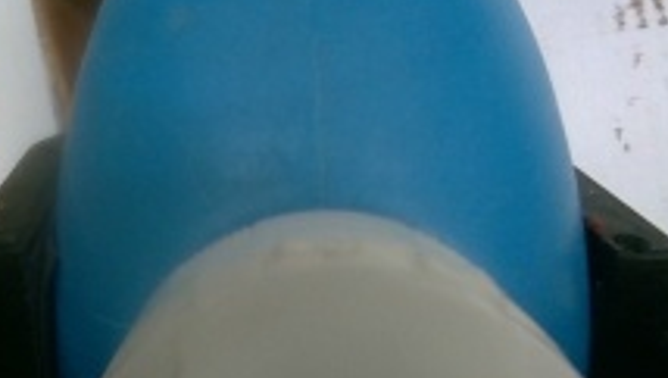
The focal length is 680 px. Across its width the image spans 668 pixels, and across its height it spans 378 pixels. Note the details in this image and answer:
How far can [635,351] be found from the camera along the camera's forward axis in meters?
0.084

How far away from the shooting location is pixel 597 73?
431 millimetres

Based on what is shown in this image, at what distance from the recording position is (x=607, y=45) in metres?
0.428

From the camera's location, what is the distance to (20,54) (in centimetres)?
43.3

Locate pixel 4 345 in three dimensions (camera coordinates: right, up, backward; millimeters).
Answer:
(-36, -17, -71)

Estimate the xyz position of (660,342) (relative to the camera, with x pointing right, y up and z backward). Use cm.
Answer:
(3.5, -1.7, -8.3)

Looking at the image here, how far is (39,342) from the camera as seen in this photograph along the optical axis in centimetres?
7.2

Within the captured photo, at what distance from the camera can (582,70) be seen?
16.95 inches

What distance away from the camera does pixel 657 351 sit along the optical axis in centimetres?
8.4

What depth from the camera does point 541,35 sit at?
0.427 metres

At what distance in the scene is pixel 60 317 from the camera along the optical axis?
7.4 cm
